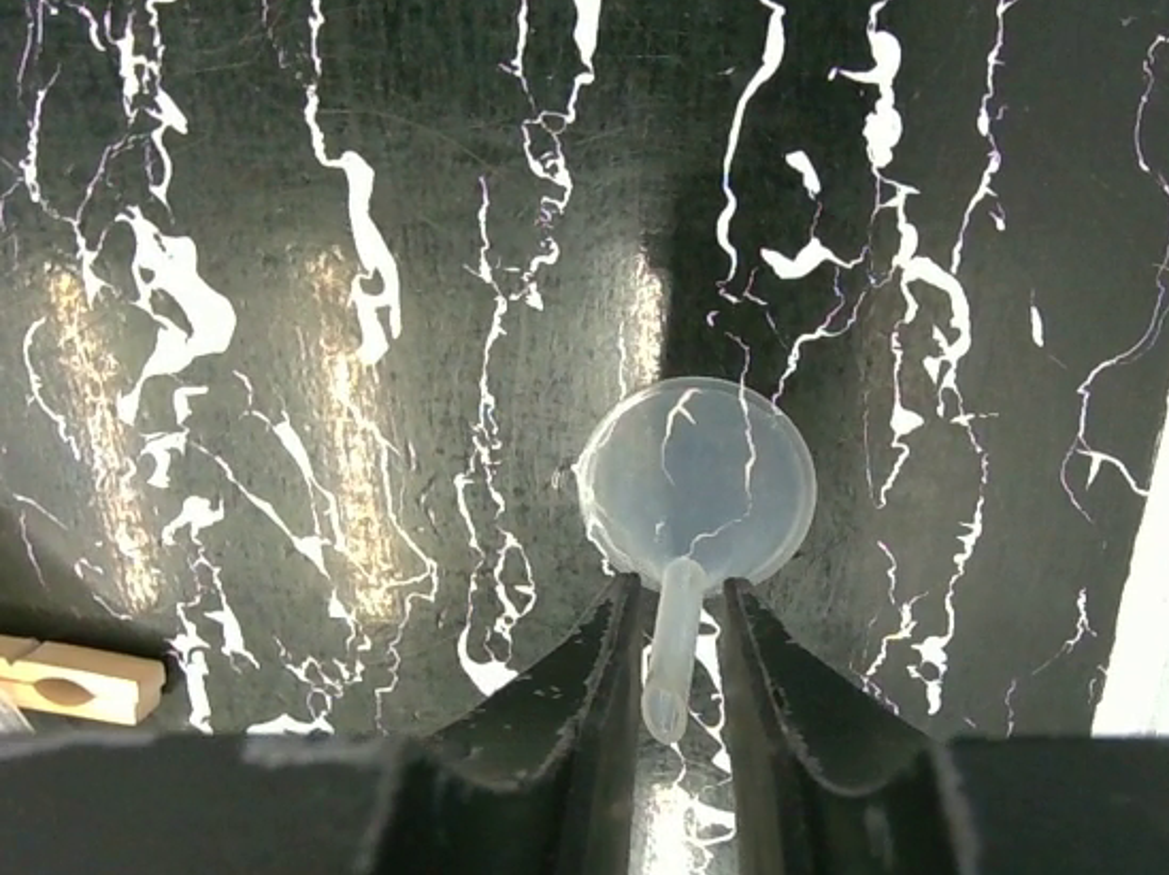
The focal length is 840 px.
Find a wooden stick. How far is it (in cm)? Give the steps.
Pixel: (81, 682)
Endpoints: (72, 716), (84, 647)
Size in the image = sqrt((84 - 72)^2 + (716 - 647)^2) = 70 px
Actual size: about 2.1 cm
Distance from the camera = focal length * actual size / size in the image = 840 * 2.1 / 70 = 25.2 cm
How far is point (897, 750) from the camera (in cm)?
3.4
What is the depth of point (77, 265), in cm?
21.5
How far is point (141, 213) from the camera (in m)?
0.210
